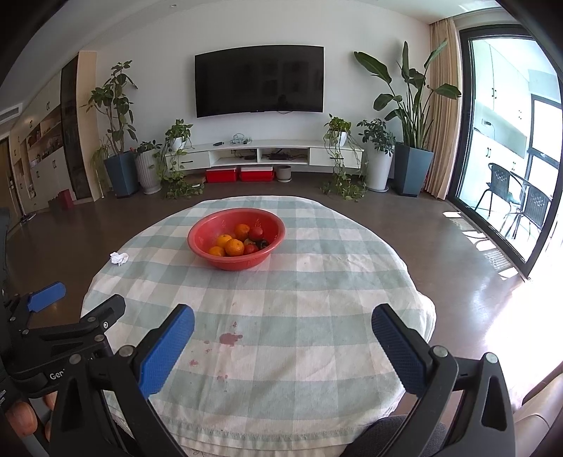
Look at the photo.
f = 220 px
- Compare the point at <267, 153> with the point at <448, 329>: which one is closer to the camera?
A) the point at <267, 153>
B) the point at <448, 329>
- B
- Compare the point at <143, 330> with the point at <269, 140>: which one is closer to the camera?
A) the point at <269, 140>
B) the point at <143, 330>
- B
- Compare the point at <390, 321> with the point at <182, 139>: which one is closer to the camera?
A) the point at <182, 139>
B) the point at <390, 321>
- B
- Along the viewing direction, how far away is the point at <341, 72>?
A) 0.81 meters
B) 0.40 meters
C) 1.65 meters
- C
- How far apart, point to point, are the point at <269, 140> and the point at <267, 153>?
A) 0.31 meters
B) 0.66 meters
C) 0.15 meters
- C
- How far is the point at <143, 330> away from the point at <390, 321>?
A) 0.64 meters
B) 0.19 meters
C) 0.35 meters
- C
